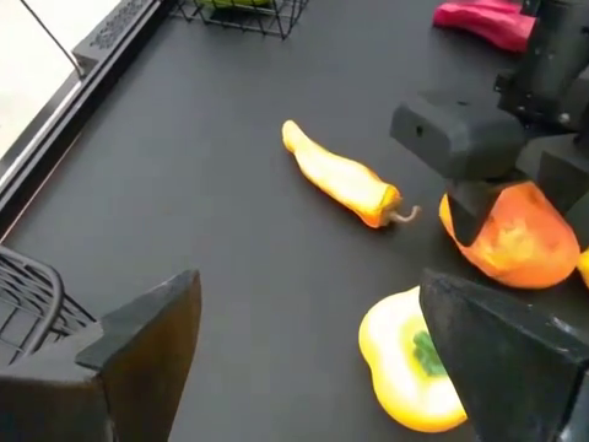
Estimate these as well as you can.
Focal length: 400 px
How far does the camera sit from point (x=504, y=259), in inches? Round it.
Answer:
It's about 10 inches away.
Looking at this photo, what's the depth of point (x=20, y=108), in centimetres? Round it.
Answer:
Roughly 167 centimetres from the viewpoint.
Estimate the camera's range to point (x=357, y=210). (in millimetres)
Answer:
I'd say 306 millimetres.
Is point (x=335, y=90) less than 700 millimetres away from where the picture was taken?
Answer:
yes
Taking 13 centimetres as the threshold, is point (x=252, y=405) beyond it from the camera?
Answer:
yes
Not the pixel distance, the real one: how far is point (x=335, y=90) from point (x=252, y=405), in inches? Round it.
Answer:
Around 12 inches.
